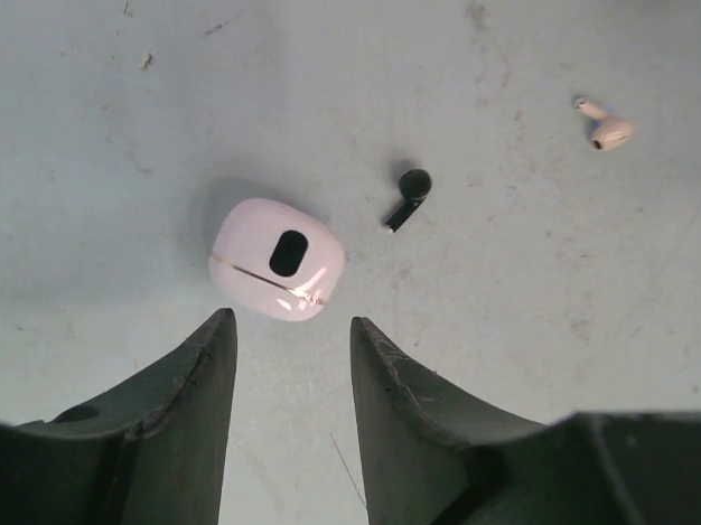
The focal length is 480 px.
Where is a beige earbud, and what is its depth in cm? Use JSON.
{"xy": [608, 129], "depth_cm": 23.8}
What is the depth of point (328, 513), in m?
0.238
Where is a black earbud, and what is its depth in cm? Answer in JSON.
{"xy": [409, 196], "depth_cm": 21.7}
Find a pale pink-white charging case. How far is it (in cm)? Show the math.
Location: (278, 258)
Opposite edges: (219, 231), (332, 288)
Size in the image = sqrt((332 - 219)^2 + (288 - 231)^2) = 127 px
Actual size ≈ 5.2 cm
Depth = focal length * actual size / size in the image = 480 * 5.2 / 127 = 19.7 cm
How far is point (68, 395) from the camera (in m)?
0.202
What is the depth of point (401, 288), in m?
0.232
